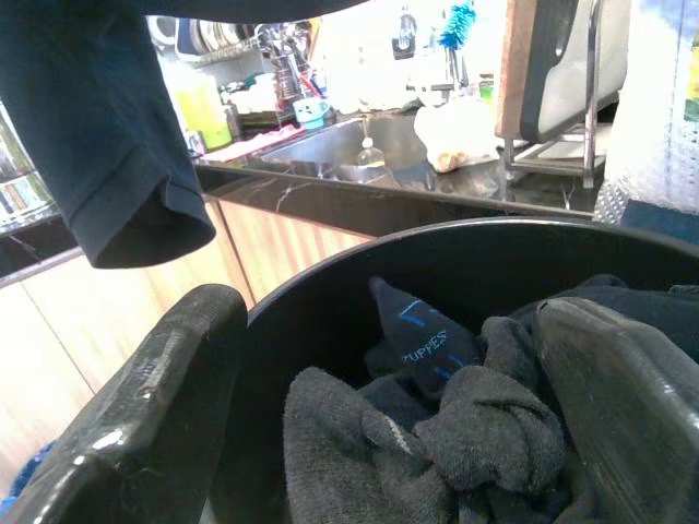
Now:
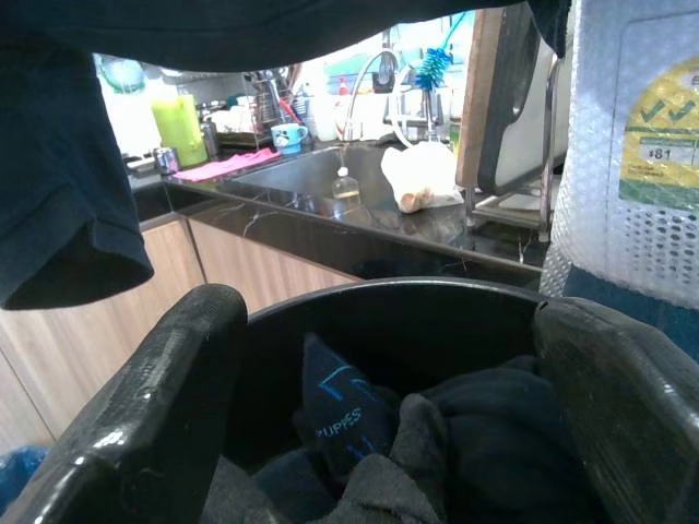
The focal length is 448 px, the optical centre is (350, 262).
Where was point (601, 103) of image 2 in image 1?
[666, 19]
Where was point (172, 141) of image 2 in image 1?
[196, 124]
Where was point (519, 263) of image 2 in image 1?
[566, 210]
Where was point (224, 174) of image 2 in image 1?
[250, 152]
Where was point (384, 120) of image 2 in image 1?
[407, 87]
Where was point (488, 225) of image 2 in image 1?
[528, 177]
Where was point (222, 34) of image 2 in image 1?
out of view
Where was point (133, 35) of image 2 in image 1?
out of view
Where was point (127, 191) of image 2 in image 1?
[186, 154]
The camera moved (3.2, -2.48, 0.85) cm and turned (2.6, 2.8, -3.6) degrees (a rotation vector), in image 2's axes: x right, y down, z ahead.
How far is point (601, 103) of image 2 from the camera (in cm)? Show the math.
In image 1: (666, 19)
Lens distortion: small
Without the rotation = (666, 19) rotated by (-2.6, -2.8, 3.6) degrees = (641, 70)
Disparity in x = 641 - 601 = 40 px
Pixels from centre = 641 - 350 = 291 px
Depth = (focal length · move right - pixels from centre · move ahead) / disparity = (448 · 3.2 - 291 · 0.85) / 40 = (1433.6 - 247.35) / 40 = 1186.25 / 40 = 29.7 cm
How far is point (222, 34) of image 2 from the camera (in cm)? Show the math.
In image 1: out of view, so can't triangulate
Depth ≈ 27.2 cm
